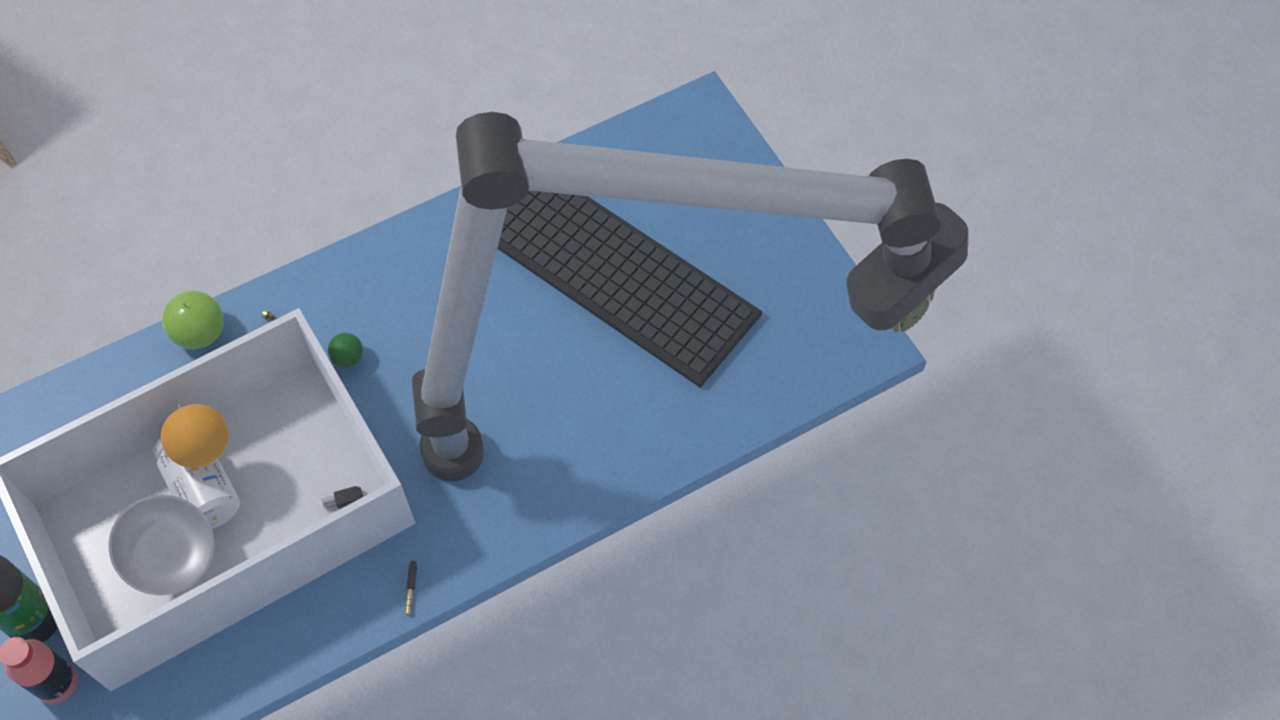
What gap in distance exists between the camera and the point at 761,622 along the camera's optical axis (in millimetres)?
2454

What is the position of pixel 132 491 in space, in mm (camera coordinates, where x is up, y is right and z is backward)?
(-155, -600, -1723)

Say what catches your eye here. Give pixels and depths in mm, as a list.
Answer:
- bowl (161,545): 1635 mm
- plug (343,497): 1708 mm

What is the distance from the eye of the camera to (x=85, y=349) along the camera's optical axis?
2687 mm

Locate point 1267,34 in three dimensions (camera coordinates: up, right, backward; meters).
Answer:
(0.677, 1.305, -3.032)

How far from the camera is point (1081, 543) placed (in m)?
2.52

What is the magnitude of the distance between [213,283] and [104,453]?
42.89 inches

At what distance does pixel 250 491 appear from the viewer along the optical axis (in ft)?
5.66

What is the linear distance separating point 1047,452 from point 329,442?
1.39 meters

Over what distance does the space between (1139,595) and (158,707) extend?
163.0 centimetres

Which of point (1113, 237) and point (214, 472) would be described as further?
point (1113, 237)

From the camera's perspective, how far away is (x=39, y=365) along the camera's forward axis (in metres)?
2.67

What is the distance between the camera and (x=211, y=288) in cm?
274.7

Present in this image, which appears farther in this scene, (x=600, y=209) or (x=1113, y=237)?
(x=1113, y=237)

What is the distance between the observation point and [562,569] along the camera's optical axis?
249.6 cm

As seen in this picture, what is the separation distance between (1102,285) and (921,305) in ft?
4.28

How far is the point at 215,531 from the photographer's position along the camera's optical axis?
170.1 cm

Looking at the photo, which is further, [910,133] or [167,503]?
[910,133]
